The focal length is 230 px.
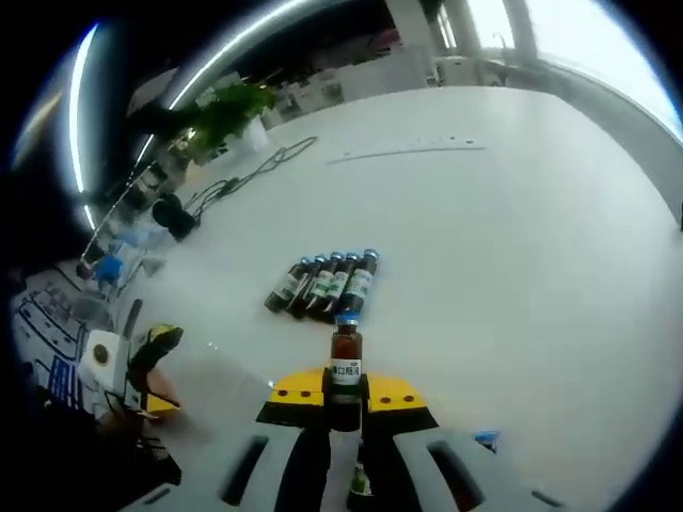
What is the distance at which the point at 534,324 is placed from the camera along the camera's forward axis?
130 mm

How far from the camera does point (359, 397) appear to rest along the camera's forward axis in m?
0.100

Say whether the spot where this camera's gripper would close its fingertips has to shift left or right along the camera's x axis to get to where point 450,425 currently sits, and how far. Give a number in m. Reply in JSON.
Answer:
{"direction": "right", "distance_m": 0.055}

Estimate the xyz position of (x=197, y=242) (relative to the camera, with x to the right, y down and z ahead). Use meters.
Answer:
(-0.357, -0.043, 0.428)

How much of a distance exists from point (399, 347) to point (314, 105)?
461.4 centimetres

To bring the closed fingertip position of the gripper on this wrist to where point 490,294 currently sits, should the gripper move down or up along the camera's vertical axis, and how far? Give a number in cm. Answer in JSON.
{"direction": "up", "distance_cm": 2.8}

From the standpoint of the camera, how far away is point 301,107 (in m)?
3.659

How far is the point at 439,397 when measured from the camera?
0.129 meters

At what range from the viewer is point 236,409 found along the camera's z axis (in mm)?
165

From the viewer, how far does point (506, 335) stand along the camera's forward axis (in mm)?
136

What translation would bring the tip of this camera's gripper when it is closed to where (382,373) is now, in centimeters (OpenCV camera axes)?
(1.1, 2.9, 2.7)

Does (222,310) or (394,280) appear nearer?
(394,280)

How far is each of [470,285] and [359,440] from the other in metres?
0.152

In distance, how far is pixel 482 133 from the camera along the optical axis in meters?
0.321

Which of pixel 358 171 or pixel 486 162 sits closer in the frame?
pixel 486 162

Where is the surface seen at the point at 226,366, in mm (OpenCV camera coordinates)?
(-140, 116, 201)

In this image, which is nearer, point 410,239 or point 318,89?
point 410,239

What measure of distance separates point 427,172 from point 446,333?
0.230 metres

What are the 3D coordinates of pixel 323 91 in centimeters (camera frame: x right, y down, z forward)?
(-54.4, -313.6, 325.5)

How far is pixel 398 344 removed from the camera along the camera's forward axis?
0.543 ft

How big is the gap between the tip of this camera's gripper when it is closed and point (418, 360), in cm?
4.8

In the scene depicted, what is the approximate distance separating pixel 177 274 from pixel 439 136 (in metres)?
0.604

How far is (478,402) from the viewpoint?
0.378 feet

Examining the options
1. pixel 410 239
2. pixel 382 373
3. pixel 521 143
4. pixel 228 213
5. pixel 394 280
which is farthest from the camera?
pixel 228 213

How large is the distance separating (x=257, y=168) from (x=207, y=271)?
0.382 meters

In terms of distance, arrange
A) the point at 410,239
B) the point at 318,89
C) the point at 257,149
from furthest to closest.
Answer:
the point at 318,89, the point at 257,149, the point at 410,239

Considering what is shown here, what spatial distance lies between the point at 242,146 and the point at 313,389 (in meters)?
0.876
